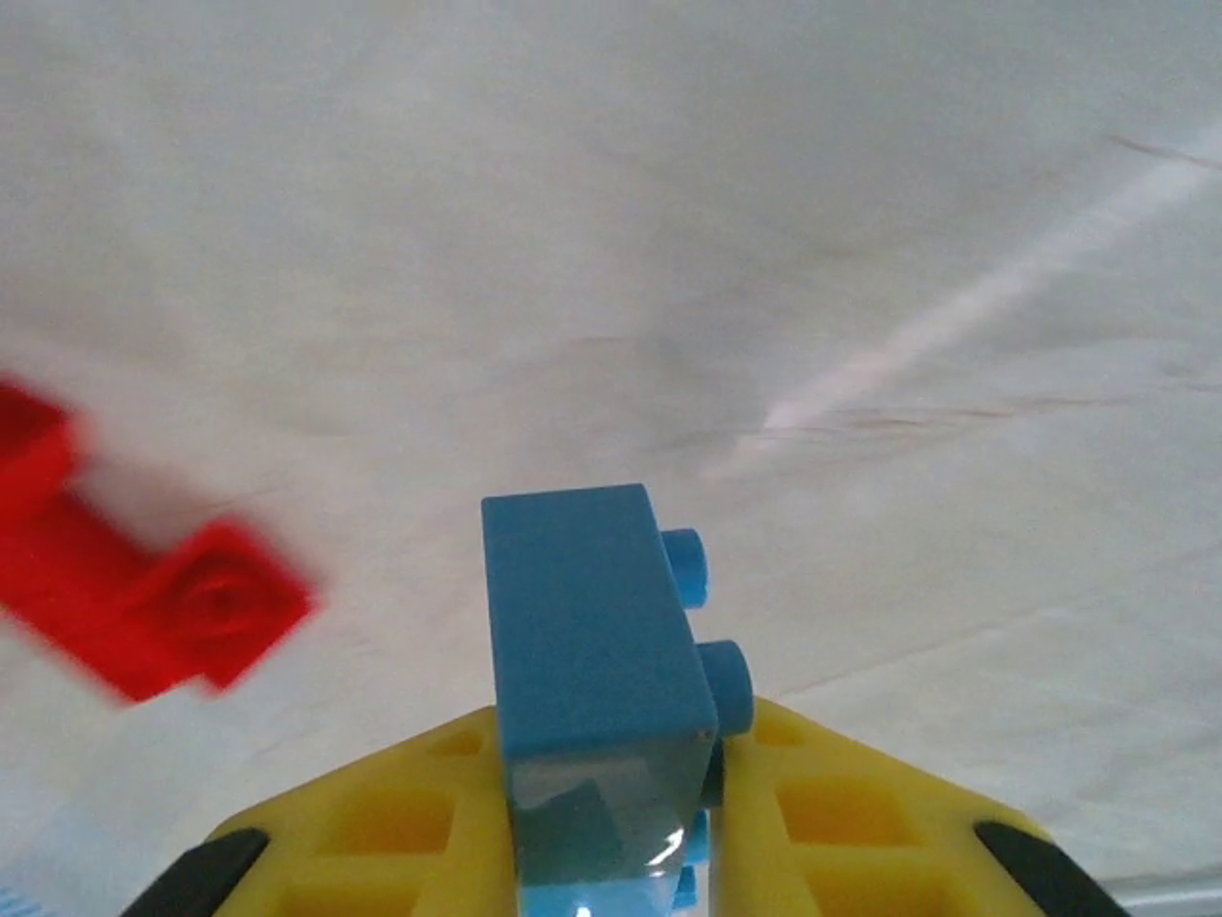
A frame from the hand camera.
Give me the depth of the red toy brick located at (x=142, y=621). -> Close to 0.171 m.
